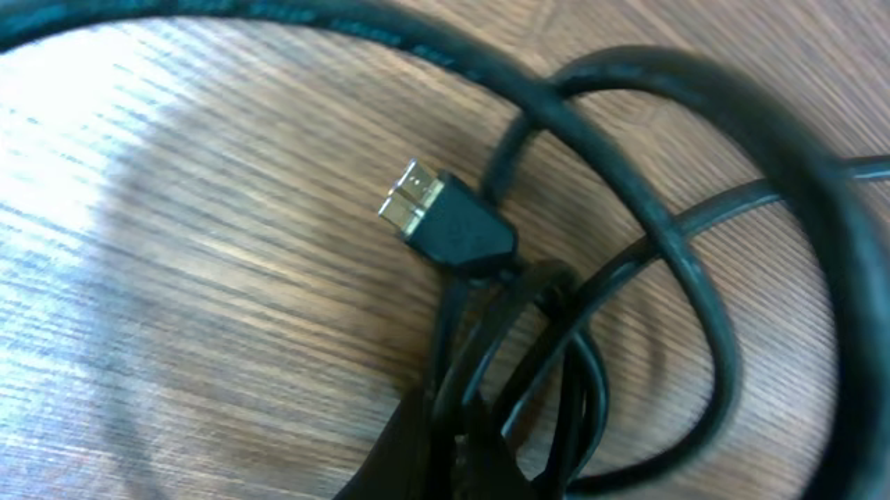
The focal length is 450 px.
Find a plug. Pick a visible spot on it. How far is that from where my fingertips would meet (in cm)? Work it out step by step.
Where the fingertips would meet: at (441, 410), depth ~ 9.5 cm
Plug: at (449, 224), depth ~ 8.5 cm
Ahead = object depth - fingertip depth = 8.5 - 9.5 = -1.0 cm
Right of the fingertips ~ 0.2 cm
Down from the fingertips ~ -3.9 cm
Total distance = sqrt(ahead**2 + right**2 + down**2) = sqrt((-1.0)**2 + 0.2**2 + (-3.9)**2) = 4.0 cm
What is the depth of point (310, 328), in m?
0.096
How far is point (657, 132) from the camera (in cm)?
11.4
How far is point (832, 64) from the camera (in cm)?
12.8
